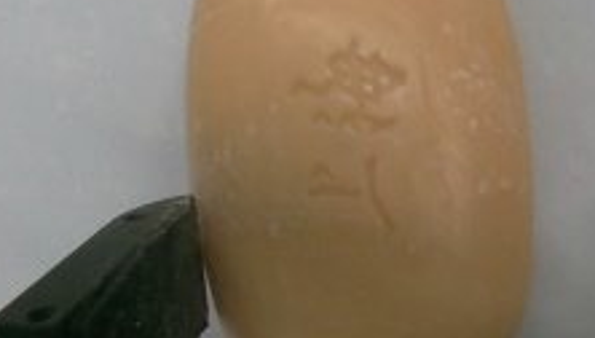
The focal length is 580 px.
Q: What's the distance to point [395, 240] from the camera position in centimetres?
A: roughly 8.6 cm
Q: What's the depth of point [196, 162] in this frame in centimetres?
A: roughly 9.3 cm
Q: Camera-to-point [164, 189] range in centimetres?
A: roughly 12.2 cm
Q: If I'm looking through this camera, how far away is point [513, 274] in centimetres?
A: roughly 8.8 cm
Q: So how far is point [306, 148] from point [513, 274] in centimetres?
A: roughly 3.8 cm
Q: Distance of point [306, 148] from the lens in centimetres?
A: roughly 8.9 cm
Q: What's the distance to point [218, 14] from the camera position in centimetres?
A: roughly 9.6 cm
